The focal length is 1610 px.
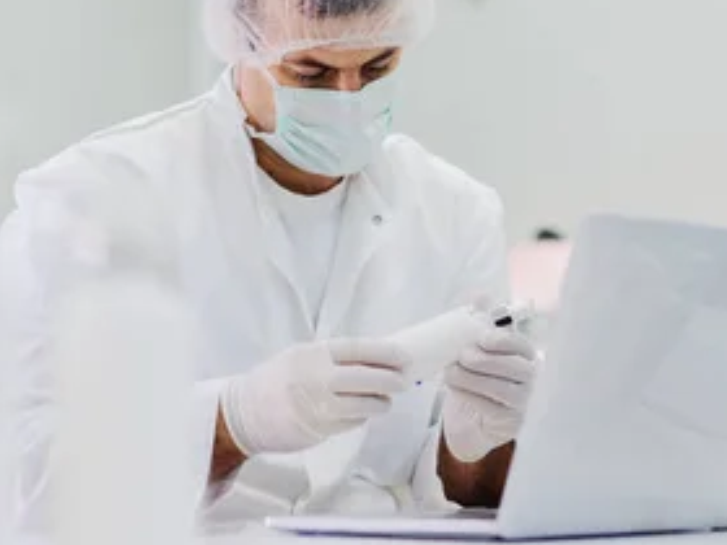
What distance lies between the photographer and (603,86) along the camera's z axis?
380cm

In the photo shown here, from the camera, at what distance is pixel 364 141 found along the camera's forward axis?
1.85 metres

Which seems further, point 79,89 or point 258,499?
point 79,89

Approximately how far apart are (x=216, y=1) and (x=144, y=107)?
2.19m

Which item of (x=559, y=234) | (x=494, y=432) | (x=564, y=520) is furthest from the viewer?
(x=559, y=234)

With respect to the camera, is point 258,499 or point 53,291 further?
point 258,499

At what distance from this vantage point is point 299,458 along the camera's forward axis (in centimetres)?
174

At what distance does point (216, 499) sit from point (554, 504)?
475 millimetres

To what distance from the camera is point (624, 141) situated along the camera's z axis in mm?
3768

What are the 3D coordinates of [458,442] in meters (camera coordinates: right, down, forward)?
(0.09, 0.17, 1.60)

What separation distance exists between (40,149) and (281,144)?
1.88 meters

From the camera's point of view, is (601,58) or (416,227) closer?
(416,227)

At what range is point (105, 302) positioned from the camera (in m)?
0.58

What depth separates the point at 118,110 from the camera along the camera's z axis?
401 cm

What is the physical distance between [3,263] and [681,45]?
3.29 metres

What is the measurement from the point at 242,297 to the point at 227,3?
371 mm

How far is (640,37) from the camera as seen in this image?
3.76m

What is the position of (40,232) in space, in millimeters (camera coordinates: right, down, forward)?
(-144, -18, 719)

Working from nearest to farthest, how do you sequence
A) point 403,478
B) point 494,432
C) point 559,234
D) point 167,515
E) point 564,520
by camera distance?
1. point 167,515
2. point 564,520
3. point 494,432
4. point 403,478
5. point 559,234

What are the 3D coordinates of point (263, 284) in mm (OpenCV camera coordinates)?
(-113, 13, 1824)

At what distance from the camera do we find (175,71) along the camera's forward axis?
423cm

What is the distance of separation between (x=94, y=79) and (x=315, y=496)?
2382 mm

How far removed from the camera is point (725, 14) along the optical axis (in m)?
3.65
